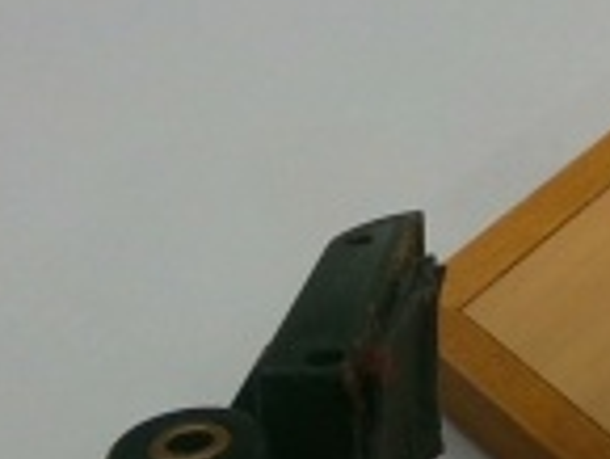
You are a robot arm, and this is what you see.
shallower of point column 498, row 35 and point column 44, row 326: point column 44, row 326
shallower of point column 603, row 254 and point column 10, row 343: point column 603, row 254
distance camera to point column 586, row 2: 22.9 cm
